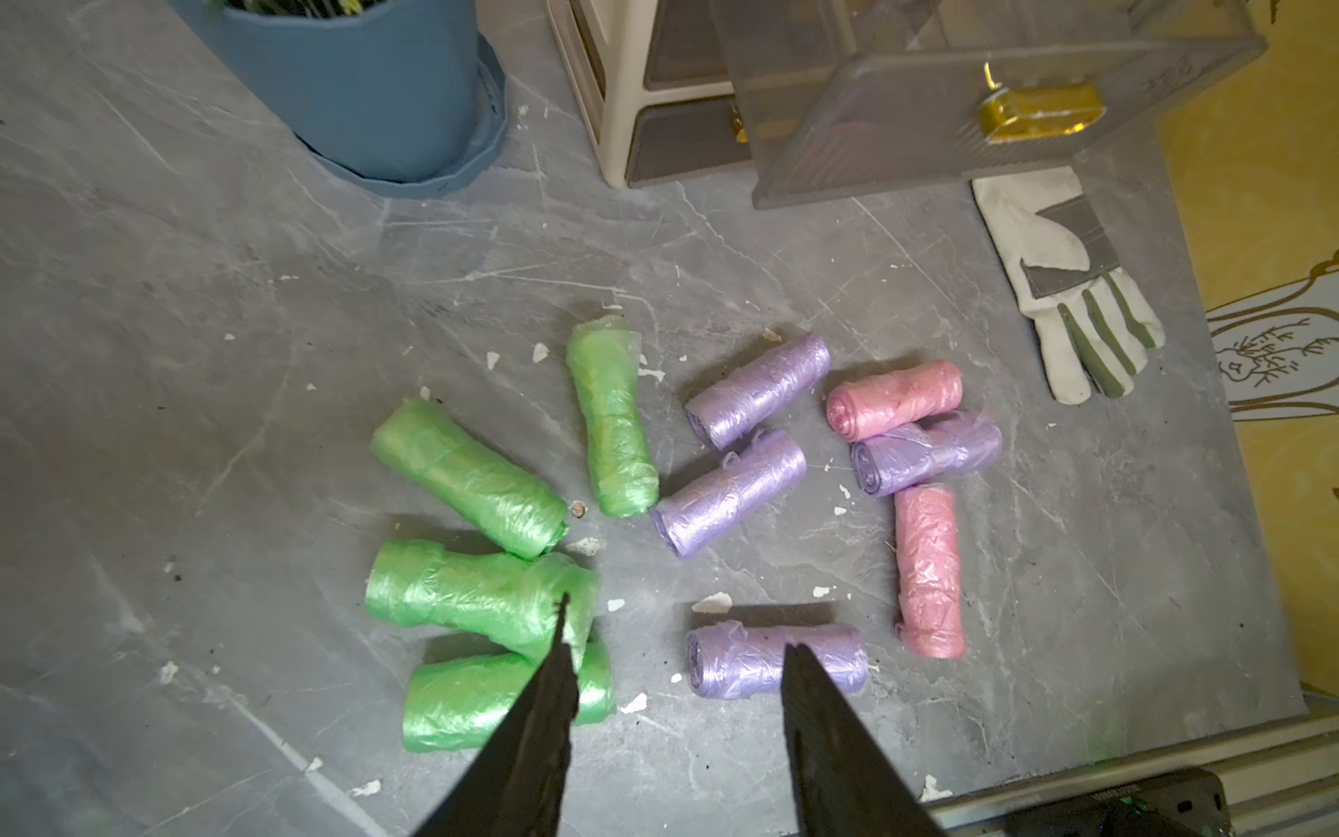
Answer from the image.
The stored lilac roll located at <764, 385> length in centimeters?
10.4 centimetres

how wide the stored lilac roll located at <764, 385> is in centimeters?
3.4 centimetres

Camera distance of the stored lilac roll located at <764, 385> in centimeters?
30.0 centimetres

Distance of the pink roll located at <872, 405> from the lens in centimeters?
31.7 centimetres

